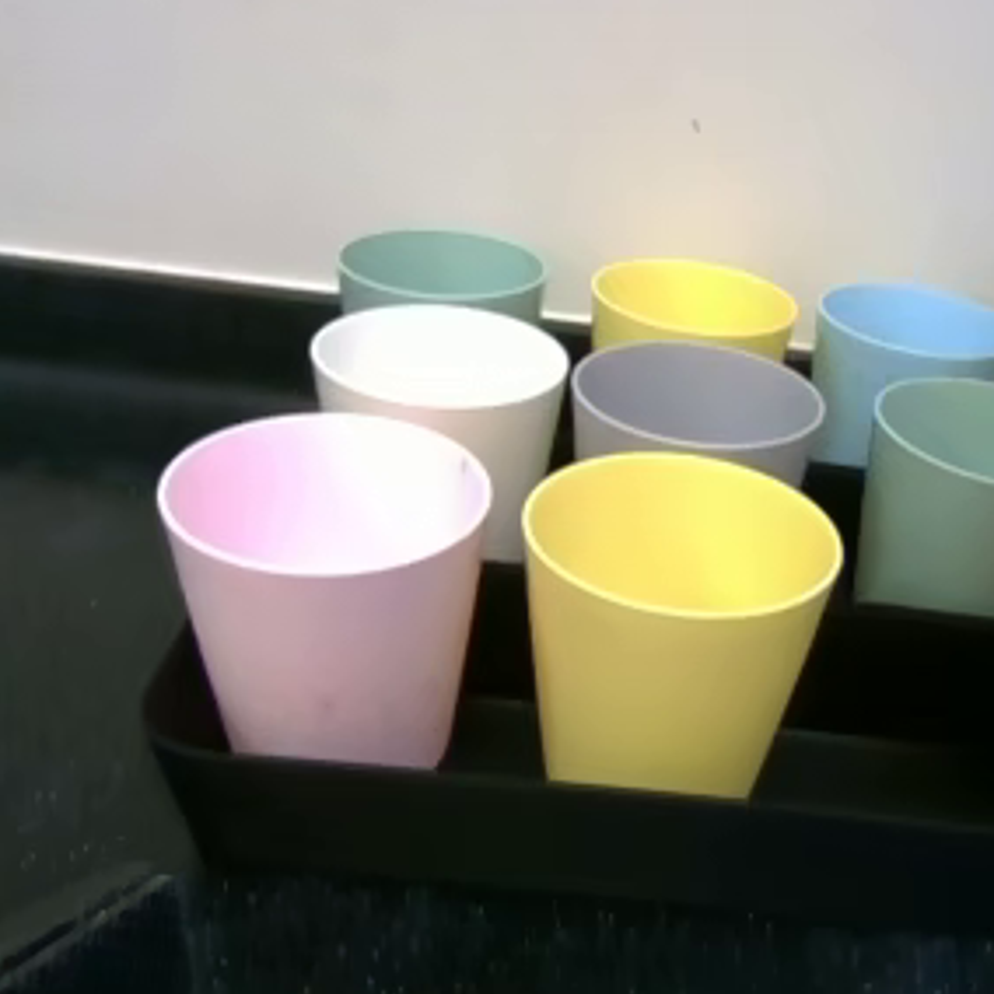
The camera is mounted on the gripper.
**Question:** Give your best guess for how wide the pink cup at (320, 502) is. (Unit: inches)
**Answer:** ~2.6 inches.

